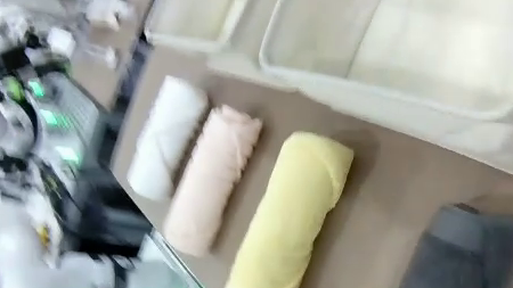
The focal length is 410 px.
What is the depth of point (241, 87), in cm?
64.0
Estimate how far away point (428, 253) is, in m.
0.295
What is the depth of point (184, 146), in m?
0.687
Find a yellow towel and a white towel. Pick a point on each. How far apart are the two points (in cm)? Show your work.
Yellow towel: at (310, 170), depth ≈ 41.5 cm
White towel: at (181, 104), depth ≈ 66.0 cm
Difference across the image ≈ 21.4 cm
Depth difference = 66.0 − 41.5 = 24.5 cm
Distance = √(difference across the image² + depth difference²) = √(21.4² + 24.5²) = 32.5 cm
